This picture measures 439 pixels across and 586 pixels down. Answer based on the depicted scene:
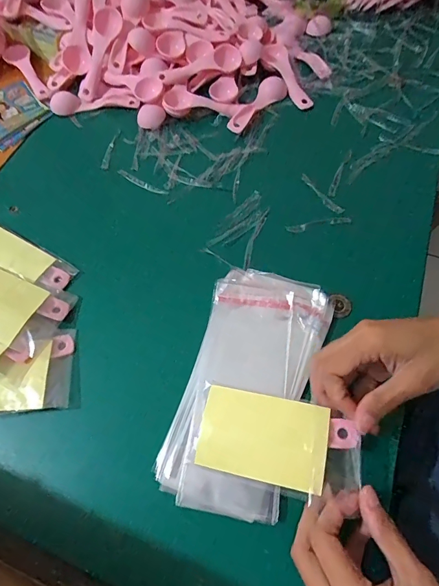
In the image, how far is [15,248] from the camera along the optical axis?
0.365 metres

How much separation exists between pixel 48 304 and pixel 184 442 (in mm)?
178

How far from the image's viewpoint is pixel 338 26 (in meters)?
0.519

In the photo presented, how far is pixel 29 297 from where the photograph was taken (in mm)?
336

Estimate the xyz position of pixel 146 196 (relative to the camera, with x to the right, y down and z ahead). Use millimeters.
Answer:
(-83, -108, 414)

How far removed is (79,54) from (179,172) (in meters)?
0.220

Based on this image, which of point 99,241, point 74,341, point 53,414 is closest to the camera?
point 53,414

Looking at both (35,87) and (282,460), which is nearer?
(282,460)

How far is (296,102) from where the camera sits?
0.466 meters

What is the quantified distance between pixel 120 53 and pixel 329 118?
27.6 centimetres

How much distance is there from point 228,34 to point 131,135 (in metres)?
0.187

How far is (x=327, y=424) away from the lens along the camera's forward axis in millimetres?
268

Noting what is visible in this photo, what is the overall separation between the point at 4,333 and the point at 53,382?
0.196ft

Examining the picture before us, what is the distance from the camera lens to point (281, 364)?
311 millimetres

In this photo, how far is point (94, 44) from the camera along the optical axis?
46.5cm

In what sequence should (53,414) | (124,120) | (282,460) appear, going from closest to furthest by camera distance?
(282,460) < (53,414) < (124,120)

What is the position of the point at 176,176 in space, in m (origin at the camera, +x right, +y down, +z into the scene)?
(-0.049, -0.133, 0.421)

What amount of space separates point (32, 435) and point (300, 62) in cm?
53.7

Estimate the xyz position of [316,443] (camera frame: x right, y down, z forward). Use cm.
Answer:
(7.0, 10.9, 26.5)

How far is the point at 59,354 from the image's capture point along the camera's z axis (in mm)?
326

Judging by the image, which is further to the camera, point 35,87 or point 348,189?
point 35,87

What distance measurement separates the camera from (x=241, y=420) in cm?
27.6

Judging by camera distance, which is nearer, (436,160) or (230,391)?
(230,391)
